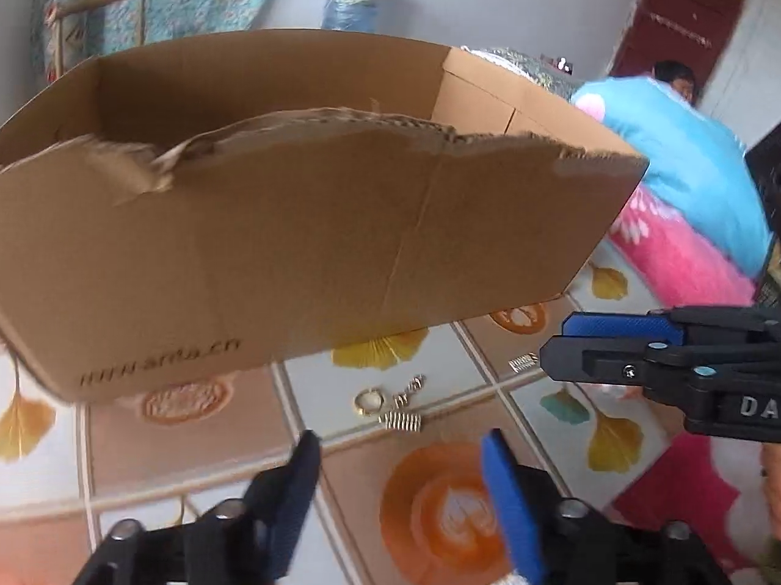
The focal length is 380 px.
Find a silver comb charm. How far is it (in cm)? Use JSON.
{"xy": [399, 421], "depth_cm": 16.1}
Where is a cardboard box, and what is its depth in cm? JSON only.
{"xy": [209, 204], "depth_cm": 8.5}
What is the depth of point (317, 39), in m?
0.21
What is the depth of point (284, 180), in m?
0.09
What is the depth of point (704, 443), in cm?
19.5
